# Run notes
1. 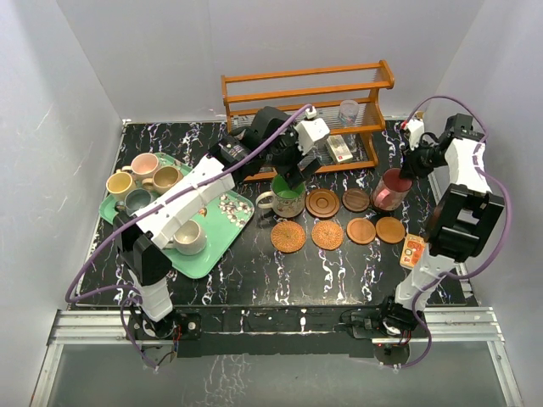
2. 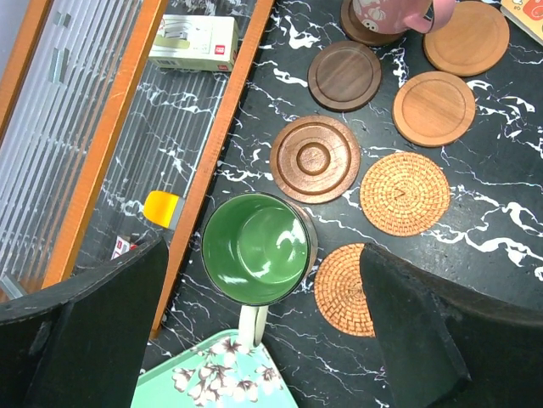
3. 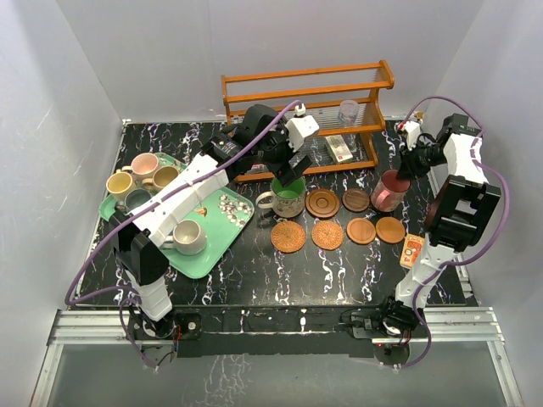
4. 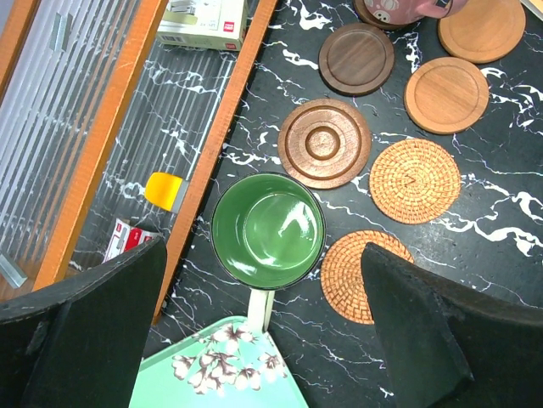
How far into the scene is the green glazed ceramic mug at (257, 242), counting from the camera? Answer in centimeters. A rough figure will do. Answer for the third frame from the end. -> 40cm.
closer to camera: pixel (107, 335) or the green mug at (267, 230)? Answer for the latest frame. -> Pixel (107, 335).
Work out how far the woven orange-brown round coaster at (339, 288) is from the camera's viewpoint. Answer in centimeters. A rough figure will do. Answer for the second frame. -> 39cm.
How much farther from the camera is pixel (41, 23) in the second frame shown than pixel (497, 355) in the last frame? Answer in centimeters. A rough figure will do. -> 26cm.
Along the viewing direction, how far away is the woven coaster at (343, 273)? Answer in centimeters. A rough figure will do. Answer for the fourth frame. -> 38cm.
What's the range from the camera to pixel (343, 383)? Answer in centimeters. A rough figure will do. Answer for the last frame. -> 38cm.
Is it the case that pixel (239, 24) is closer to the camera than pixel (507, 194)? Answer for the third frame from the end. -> Nope.
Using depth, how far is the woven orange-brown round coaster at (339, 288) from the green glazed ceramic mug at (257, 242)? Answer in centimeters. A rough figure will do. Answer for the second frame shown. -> 11cm.
